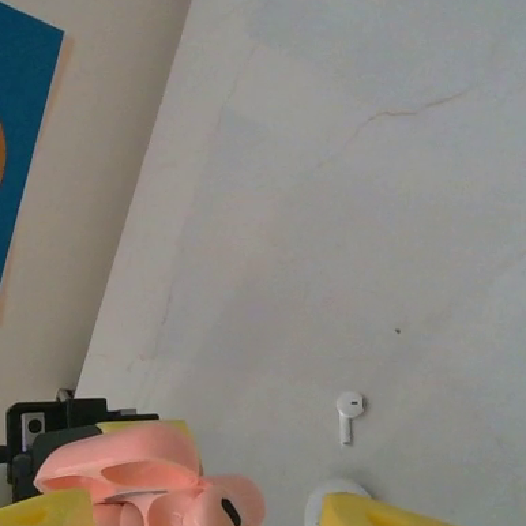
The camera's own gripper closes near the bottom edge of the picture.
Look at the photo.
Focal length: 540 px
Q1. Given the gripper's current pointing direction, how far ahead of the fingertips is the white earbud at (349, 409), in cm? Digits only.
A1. 19.8

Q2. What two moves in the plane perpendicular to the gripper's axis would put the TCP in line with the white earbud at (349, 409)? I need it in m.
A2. right: 0.088, down: 0.120

